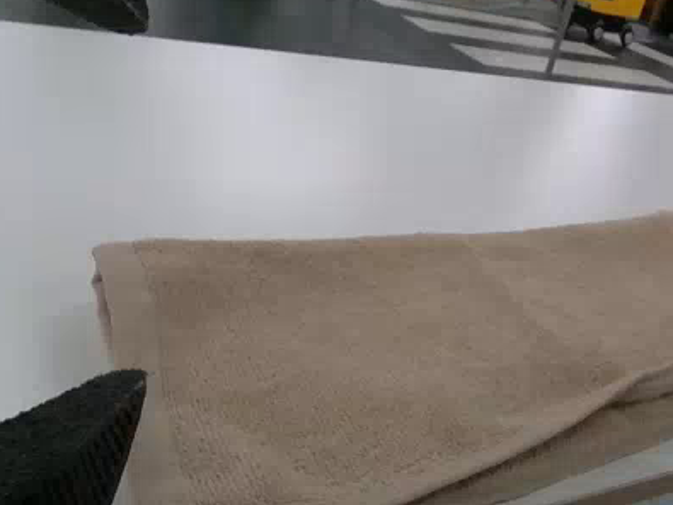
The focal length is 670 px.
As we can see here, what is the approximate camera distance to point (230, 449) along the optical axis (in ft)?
0.809

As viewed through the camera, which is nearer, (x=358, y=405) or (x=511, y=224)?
(x=358, y=405)

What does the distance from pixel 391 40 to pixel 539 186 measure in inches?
184.88

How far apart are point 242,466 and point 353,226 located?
205mm

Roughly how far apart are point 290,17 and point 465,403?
4994mm

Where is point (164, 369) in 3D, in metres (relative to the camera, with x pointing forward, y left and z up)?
(0.263, 0.063, -0.043)

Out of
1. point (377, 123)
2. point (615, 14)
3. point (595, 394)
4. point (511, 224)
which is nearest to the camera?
point (595, 394)

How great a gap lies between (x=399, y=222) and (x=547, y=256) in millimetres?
98

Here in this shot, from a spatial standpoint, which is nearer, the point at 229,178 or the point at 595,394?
the point at 595,394

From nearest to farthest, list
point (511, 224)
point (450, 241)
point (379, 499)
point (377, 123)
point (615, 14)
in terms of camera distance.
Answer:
point (379, 499) < point (450, 241) < point (511, 224) < point (377, 123) < point (615, 14)

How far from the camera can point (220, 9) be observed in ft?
15.395

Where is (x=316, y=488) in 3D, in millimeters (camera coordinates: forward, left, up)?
(240, 6, -81)

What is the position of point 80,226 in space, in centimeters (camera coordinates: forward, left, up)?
(36.6, 13.2, 1.5)

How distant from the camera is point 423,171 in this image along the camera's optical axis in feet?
1.709

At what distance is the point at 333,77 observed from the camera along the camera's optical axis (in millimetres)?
689

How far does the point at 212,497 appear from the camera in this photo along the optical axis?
8.99 inches

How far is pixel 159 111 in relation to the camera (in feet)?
1.713

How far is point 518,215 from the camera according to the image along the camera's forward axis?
48.0 centimetres

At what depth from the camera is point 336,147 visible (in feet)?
1.737

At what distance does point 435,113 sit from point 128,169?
329 millimetres

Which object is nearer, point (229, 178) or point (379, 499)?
point (379, 499)

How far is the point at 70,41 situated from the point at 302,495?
1.737ft

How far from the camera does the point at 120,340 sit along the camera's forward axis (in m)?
0.265
